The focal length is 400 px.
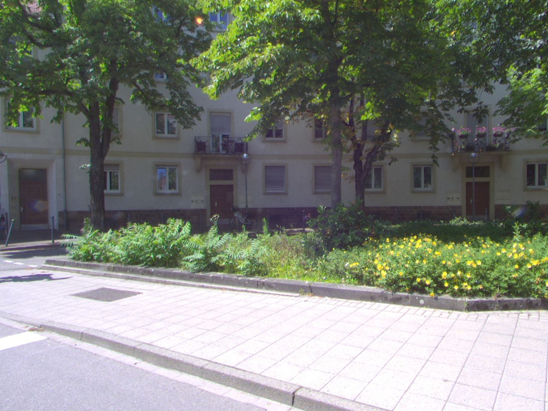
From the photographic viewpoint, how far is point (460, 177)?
23.2 meters

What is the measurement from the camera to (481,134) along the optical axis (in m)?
21.9

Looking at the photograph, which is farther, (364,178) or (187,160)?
(187,160)

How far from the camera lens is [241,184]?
23.8m

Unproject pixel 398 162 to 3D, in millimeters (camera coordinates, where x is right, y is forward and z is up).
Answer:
(7572, 23843, 2483)

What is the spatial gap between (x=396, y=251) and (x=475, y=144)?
20363 millimetres

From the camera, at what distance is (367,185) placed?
24.7m

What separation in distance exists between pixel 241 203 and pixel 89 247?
14.2m

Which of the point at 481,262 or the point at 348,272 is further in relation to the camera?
the point at 348,272

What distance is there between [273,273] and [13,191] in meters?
18.8

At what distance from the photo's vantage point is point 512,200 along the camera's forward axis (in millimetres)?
22365

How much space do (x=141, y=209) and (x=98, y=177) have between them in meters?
4.33

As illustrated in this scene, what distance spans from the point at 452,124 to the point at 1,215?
927 inches

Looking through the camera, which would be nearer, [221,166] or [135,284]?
[135,284]

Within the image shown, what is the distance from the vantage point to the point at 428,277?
5117 mm

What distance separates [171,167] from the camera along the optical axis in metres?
23.1

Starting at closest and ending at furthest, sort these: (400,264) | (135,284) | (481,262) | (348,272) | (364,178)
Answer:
1. (481,262)
2. (400,264)
3. (348,272)
4. (135,284)
5. (364,178)

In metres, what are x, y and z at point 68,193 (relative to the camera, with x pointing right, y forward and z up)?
(-10.55, 21.39, 0.57)

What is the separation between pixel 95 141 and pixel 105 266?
10935 millimetres

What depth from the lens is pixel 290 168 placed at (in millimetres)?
24088

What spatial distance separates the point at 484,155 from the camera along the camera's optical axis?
73.2 ft

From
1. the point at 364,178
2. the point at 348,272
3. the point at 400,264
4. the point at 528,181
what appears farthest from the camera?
the point at 528,181

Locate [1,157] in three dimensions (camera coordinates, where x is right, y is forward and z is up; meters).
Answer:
(-11.74, 18.11, 1.98)
